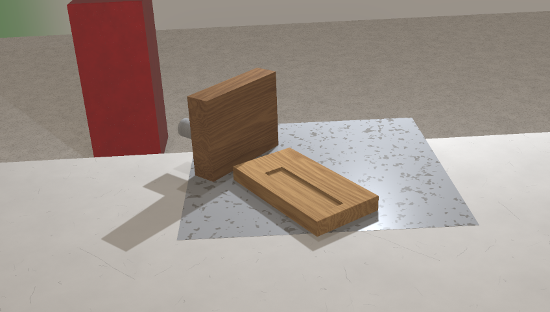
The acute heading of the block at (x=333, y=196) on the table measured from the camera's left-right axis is 55°.
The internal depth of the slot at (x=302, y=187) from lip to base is 0.004 m.
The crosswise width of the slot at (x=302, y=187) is 0.028 m.
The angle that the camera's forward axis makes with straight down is 65°.
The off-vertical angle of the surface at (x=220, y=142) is 0°.
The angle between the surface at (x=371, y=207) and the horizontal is 90°.
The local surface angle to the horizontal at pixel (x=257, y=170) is 0°.
